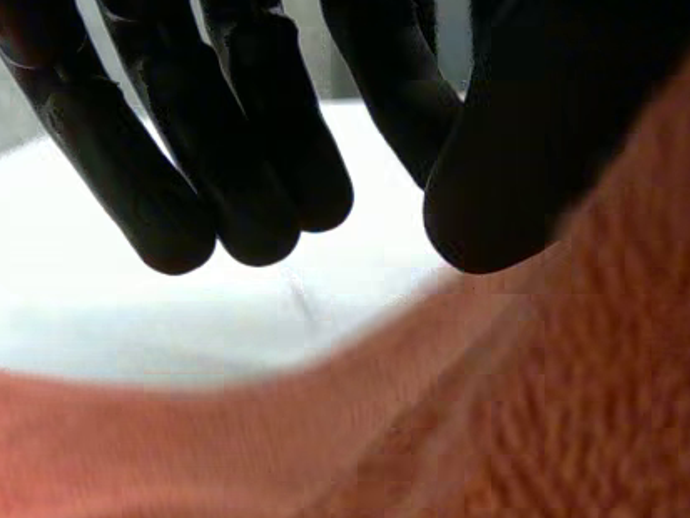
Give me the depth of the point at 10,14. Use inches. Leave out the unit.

4.3

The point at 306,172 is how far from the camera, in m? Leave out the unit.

0.136

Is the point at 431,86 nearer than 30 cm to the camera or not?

yes

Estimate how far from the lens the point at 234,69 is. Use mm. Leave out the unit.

136

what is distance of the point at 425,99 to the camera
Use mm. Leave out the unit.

136

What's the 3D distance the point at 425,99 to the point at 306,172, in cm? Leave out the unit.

2.9

